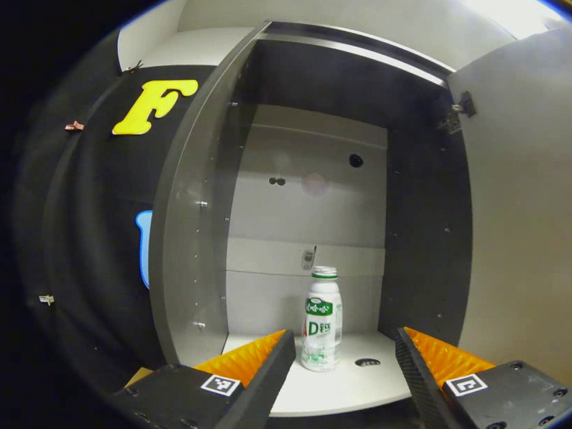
the white bottle at [322, 319] → the grey cabinet at [192, 250] length - 21.2 centimeters
camera distance difference the white bottle at [322, 319] vs the grey cabinet at [192, 250] - 5.4 centimeters
point [497, 315] depth (from camera) - 14.0 centimeters
nearer of point [271, 126] and point [413, 62] - point [413, 62]
distance point [271, 126] to point [488, 279] - 56.6 centimeters
